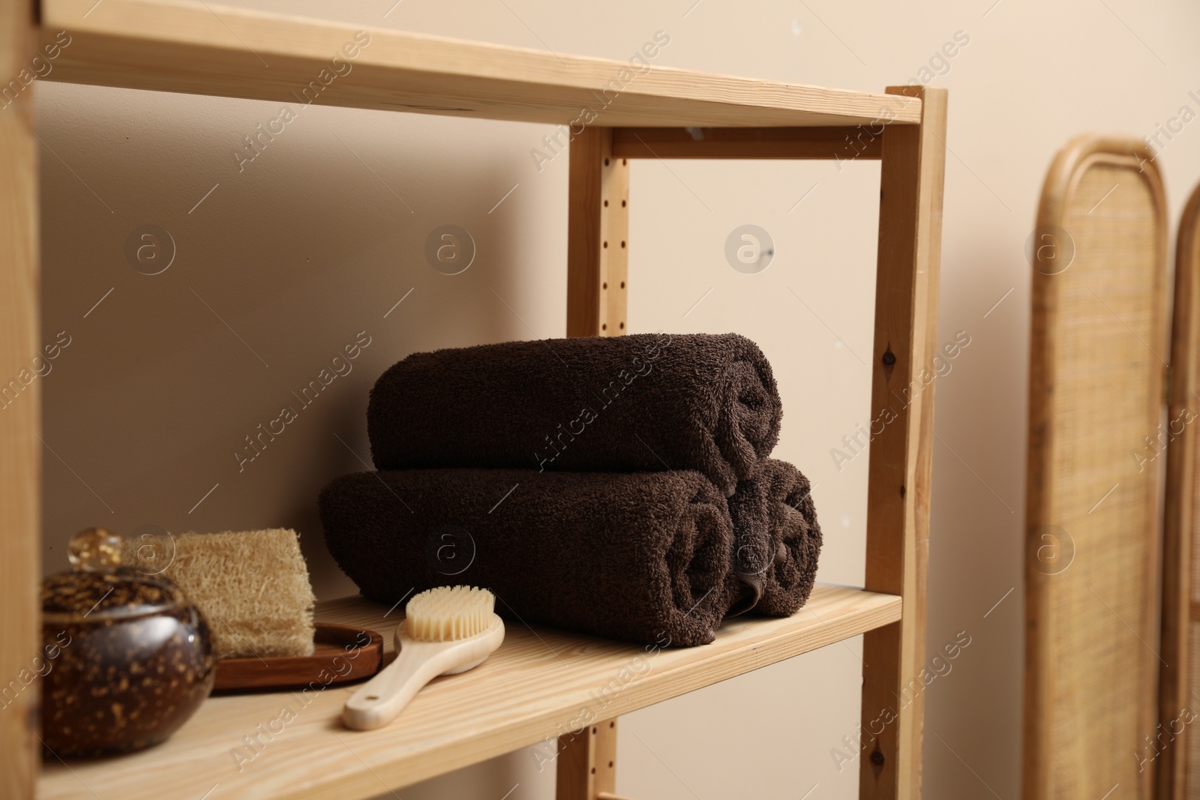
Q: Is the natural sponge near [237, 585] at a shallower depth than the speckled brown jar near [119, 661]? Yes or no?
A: no
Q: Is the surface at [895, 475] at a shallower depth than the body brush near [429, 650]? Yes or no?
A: no
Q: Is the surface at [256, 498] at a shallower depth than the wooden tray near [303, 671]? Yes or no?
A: no
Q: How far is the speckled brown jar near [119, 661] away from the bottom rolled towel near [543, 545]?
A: About 34.0 cm apart.
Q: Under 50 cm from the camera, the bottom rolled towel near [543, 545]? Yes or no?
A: no
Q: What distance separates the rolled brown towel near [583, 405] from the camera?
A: Approximately 118.9 cm.
